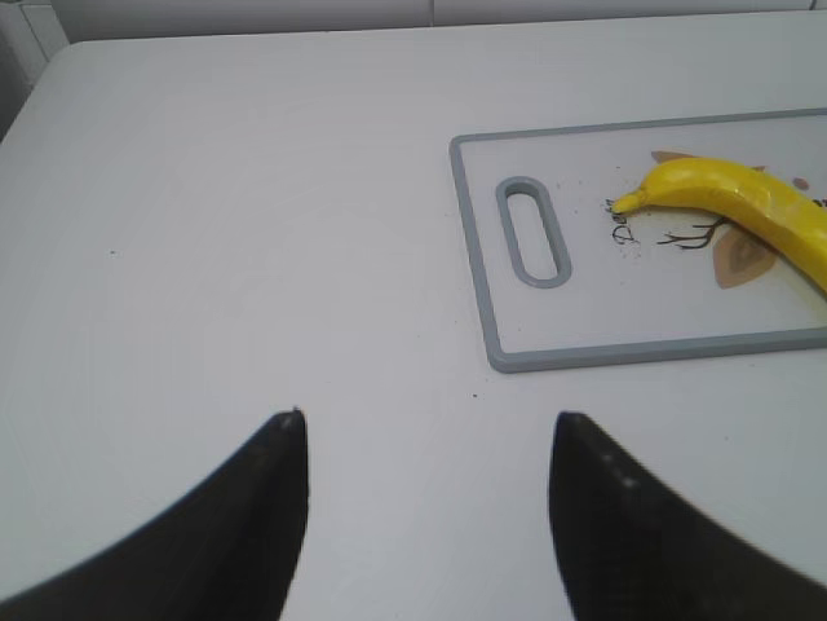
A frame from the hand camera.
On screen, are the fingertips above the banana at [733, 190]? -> no
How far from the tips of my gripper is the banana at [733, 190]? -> 39.5 cm
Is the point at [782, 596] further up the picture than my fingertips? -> no
